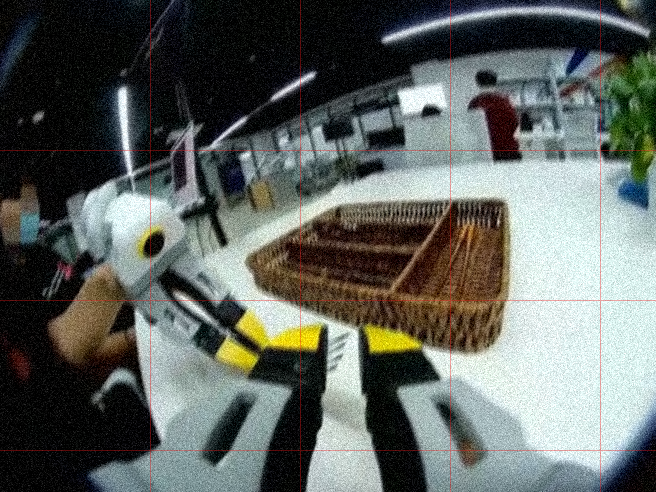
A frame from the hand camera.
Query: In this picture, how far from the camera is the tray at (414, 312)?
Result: 0.6 ft
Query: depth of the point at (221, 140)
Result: 16.0 ft
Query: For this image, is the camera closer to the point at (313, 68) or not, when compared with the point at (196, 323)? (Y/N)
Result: N
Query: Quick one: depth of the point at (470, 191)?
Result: 1.7 ft
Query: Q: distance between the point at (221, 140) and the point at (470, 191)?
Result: 19.1 ft
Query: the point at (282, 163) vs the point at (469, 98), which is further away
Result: the point at (282, 163)
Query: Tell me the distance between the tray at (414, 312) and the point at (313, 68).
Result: 14.6 ft
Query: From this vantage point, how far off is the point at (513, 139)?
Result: 4.4 ft
